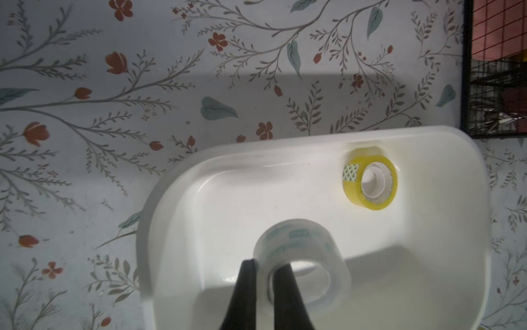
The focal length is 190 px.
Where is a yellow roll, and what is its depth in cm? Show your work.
Position in the image: (376, 201)
Edges: (343, 182), (397, 182)
Apparent span = 397 - 343 = 54 px
Real span ≈ 5.2 cm
Distance from the camera = focal length * real span / apparent span = 190 * 5.2 / 54 = 18.3 cm
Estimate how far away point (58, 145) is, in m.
0.14
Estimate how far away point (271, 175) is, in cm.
16.9
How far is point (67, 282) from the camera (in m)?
0.14
